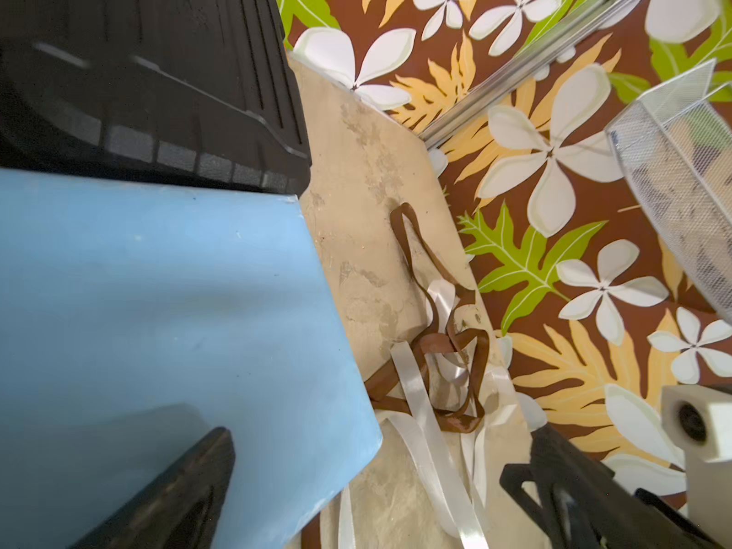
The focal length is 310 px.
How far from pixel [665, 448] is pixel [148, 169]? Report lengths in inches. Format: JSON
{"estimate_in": 26.6}
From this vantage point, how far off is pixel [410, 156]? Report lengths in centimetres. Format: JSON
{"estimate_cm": 52.2}
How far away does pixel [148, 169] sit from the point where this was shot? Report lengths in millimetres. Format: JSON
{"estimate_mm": 140}
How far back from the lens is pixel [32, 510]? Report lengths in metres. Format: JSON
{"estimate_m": 0.074}
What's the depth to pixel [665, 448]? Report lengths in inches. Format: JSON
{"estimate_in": 16.9}
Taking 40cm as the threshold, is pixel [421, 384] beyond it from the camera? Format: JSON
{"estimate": false}
